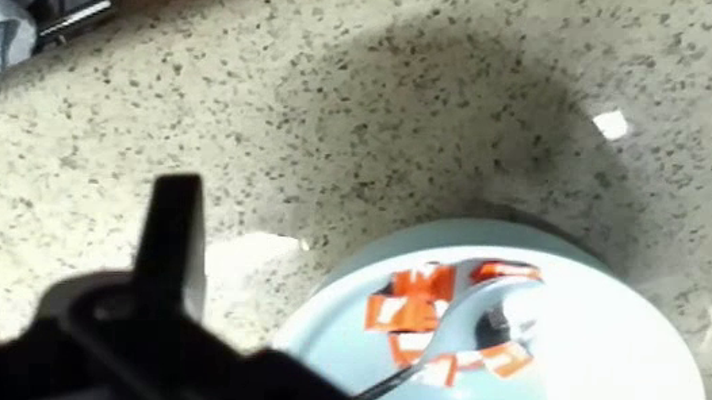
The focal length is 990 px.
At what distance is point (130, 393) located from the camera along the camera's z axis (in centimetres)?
10.2

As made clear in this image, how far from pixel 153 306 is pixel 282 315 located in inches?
15.53

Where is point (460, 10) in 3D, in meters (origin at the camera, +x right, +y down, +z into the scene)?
(0.044, -0.080, 0.416)

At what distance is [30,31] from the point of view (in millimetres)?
504

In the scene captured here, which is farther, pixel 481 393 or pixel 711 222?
pixel 481 393

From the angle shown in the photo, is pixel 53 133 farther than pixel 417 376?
No

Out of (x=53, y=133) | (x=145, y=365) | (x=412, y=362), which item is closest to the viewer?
(x=145, y=365)

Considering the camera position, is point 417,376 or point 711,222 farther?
point 417,376

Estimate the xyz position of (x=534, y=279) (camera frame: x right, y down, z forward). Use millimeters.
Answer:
(83, 36, 477)

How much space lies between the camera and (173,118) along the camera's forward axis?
1.471 feet

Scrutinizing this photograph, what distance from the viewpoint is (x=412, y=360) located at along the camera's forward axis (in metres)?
0.505

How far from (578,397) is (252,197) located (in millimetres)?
187

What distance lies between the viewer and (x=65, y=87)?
442 millimetres

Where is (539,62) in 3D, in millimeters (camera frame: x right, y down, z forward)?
(78, -59, 427)

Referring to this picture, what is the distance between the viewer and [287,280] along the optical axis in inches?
19.52

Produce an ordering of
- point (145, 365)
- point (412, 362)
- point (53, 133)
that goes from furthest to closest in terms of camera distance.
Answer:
point (412, 362), point (53, 133), point (145, 365)

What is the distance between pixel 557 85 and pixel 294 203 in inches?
5.21

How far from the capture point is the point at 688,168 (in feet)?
1.486

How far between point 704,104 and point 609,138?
0.042 meters

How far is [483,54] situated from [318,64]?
0.071 metres

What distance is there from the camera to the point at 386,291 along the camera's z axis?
1.599 ft

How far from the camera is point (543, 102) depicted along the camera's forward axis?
1.434 feet

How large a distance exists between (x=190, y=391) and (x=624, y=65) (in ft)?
1.199
